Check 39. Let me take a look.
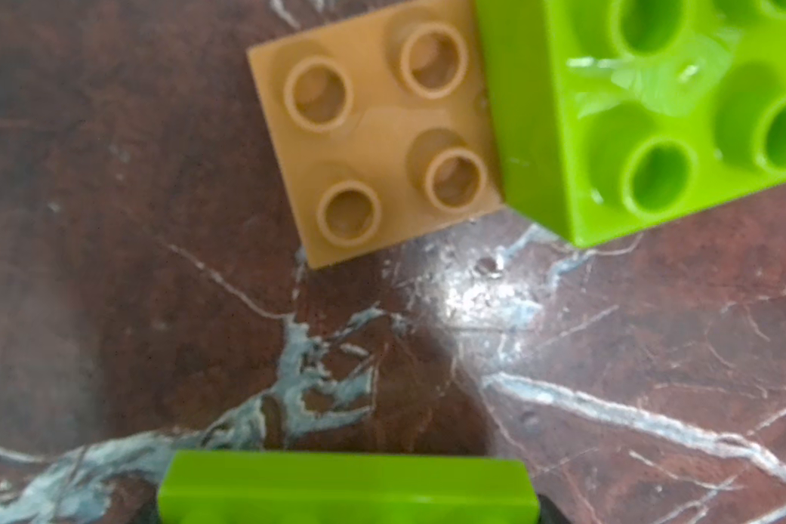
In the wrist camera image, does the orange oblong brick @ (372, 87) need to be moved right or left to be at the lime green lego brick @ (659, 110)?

right

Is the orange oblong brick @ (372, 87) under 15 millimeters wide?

nope

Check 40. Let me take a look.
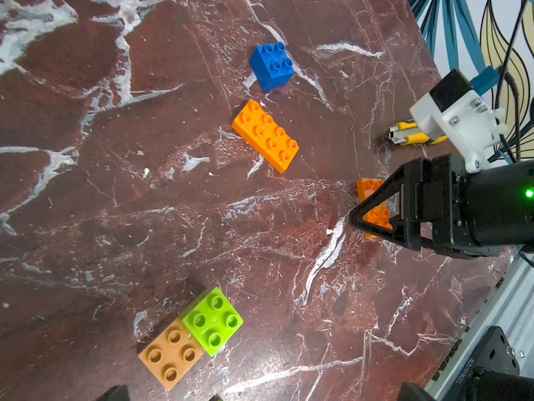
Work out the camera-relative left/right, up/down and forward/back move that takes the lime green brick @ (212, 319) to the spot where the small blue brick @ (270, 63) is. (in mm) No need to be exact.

right: 42 millimeters; up: 211 millimeters; forward: 77 millimeters

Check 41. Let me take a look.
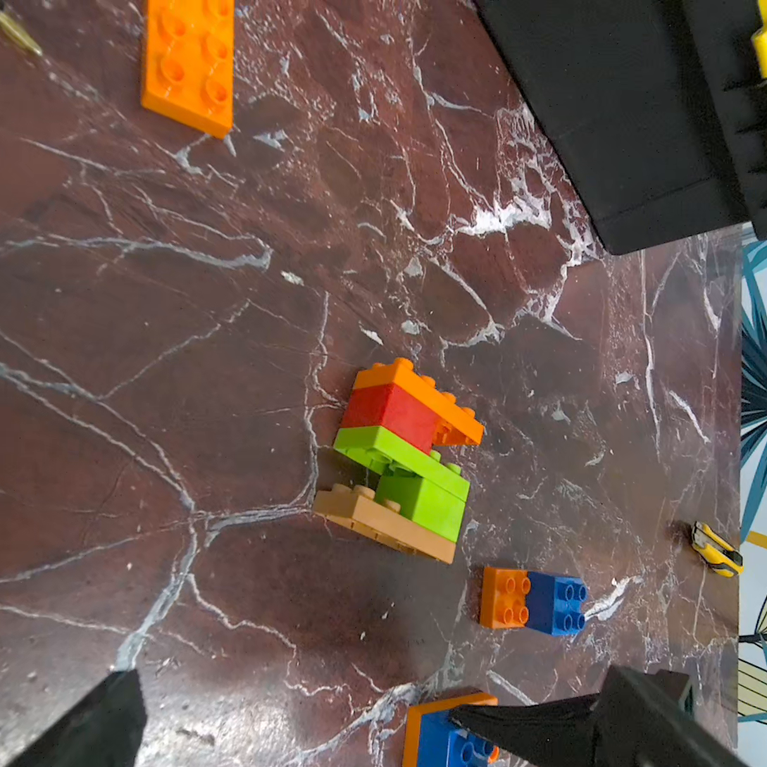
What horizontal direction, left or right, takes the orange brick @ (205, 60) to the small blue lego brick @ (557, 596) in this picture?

right

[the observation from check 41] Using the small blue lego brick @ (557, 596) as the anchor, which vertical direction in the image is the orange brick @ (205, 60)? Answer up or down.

up

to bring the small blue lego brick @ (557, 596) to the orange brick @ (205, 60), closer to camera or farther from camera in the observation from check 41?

closer

